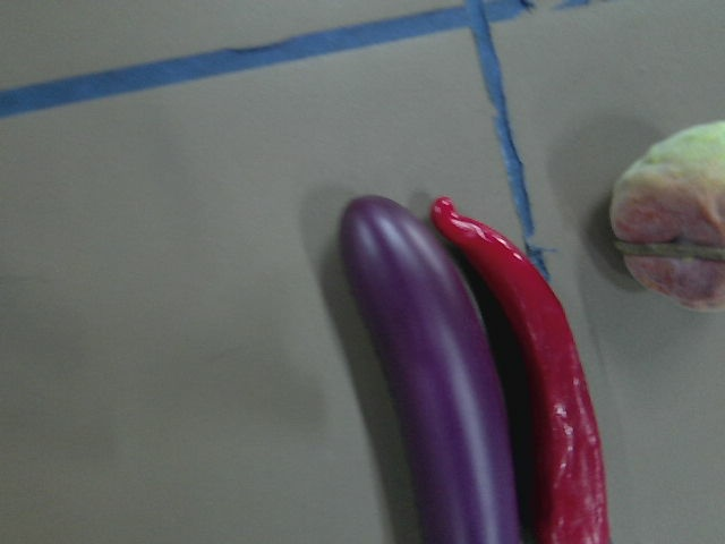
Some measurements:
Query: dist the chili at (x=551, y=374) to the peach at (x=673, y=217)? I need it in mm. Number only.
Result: 79
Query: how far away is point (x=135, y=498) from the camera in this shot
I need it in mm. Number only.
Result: 205
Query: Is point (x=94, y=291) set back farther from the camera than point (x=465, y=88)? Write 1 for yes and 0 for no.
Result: 0
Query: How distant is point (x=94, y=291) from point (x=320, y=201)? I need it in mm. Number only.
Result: 95
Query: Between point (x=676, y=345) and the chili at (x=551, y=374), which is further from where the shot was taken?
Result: point (x=676, y=345)
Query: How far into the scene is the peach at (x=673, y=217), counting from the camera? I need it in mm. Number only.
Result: 209
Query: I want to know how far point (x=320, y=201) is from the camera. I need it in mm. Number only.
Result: 222
